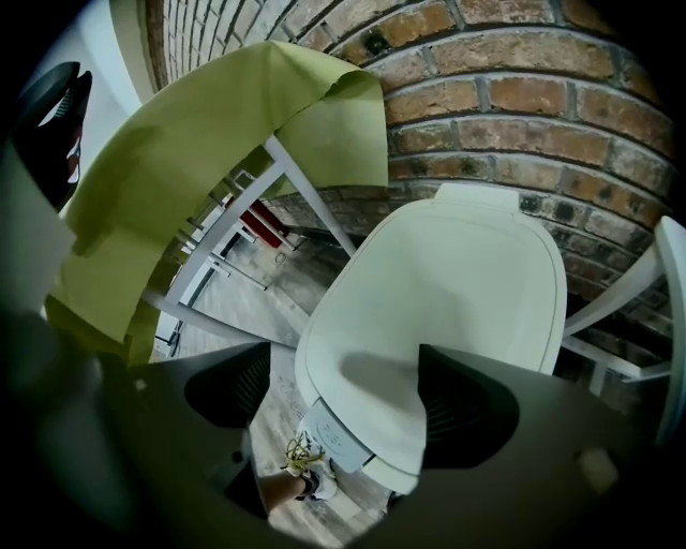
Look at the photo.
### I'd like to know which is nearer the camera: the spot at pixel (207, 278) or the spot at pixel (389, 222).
spot at pixel (389, 222)

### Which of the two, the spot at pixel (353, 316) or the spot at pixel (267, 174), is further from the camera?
spot at pixel (267, 174)

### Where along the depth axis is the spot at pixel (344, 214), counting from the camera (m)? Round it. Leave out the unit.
0.60

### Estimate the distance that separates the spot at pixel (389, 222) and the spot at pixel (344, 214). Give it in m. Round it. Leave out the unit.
0.44

